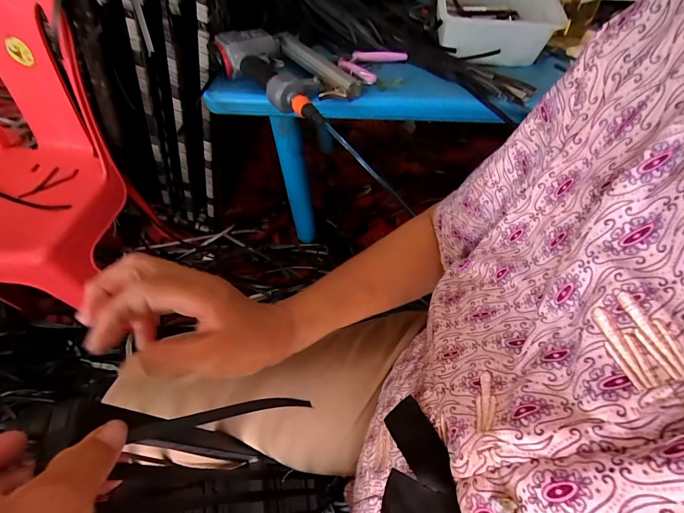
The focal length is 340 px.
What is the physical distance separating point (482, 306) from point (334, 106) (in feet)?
1.515

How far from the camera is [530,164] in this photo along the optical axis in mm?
233

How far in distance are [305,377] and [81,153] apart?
0.799 meters

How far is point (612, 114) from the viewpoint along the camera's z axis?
0.178 m

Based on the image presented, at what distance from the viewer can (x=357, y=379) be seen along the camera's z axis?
1.163 feet

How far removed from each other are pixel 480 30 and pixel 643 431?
650 millimetres

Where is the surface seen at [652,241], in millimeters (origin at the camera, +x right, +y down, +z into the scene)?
(136, -6, 148)

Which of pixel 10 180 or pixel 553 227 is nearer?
pixel 553 227

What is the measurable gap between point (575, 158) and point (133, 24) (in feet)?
2.471

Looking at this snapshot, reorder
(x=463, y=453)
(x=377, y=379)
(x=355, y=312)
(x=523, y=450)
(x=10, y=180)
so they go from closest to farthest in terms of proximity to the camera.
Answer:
(x=523, y=450) < (x=463, y=453) < (x=355, y=312) < (x=377, y=379) < (x=10, y=180)

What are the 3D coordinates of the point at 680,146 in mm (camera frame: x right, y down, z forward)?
(146, -47, 146)

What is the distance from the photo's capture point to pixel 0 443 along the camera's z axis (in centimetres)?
17.0

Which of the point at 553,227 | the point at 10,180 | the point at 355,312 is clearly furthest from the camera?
the point at 10,180

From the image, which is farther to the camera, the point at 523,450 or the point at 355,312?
the point at 355,312

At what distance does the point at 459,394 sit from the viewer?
0.191m

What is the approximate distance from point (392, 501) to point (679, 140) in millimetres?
266

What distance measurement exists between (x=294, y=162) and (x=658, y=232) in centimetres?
71.3

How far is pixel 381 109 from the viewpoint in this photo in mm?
574

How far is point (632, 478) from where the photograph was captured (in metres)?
0.114

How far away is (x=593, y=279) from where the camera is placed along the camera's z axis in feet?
0.522

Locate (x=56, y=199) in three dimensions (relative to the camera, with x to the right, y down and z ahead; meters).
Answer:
(-0.604, -0.121, 0.715)

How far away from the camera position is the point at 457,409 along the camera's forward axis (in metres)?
0.185

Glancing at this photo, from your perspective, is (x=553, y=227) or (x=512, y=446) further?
(x=553, y=227)
